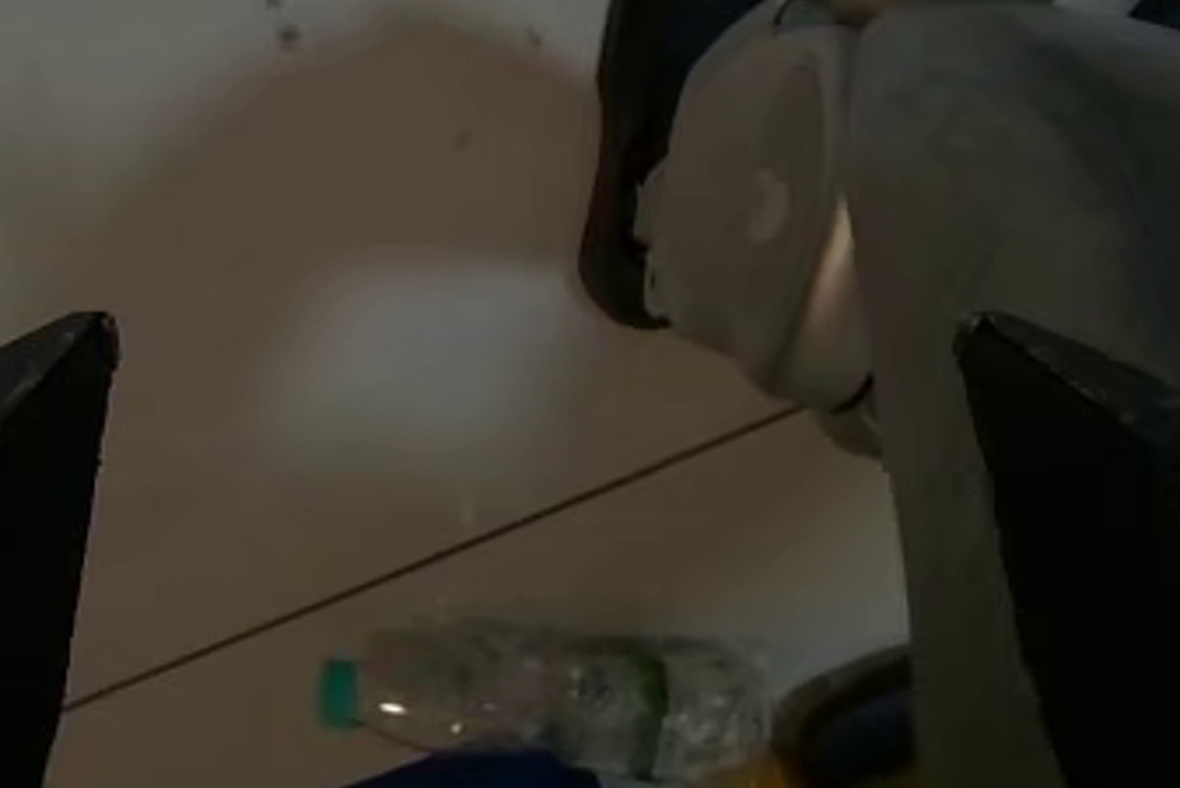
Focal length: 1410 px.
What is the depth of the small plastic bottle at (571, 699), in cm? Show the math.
Real size ≈ 18.8 cm
Edge pixels: (325, 677), (768, 718)
Size in pixels = √((768 − 325)² + (718 − 677)²) = 445 px
Distance from the camera = focal length × real size / size in pixels = 1410 × 18.8 / 445 = 59.6 cm
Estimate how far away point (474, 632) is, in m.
0.599
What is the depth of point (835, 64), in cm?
23.5
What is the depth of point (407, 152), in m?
0.577
